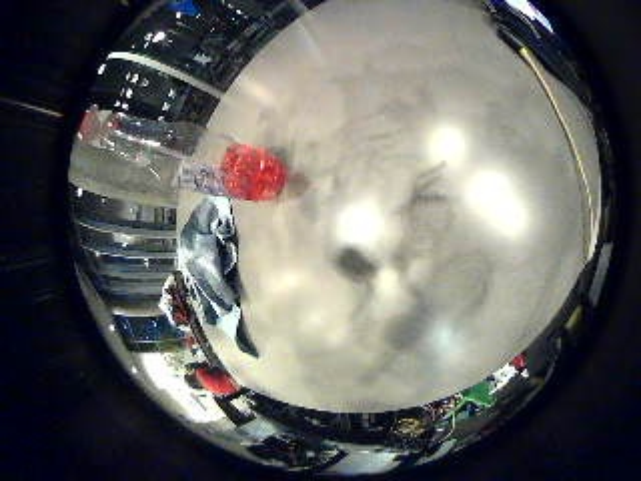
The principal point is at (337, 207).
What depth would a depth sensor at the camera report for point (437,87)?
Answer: approximately 11.5 cm
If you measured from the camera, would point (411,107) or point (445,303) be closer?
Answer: point (445,303)
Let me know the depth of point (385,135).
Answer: approximately 13.5 cm
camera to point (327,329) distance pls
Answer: approximately 13.4 cm
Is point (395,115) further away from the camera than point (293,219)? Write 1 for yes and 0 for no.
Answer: 0
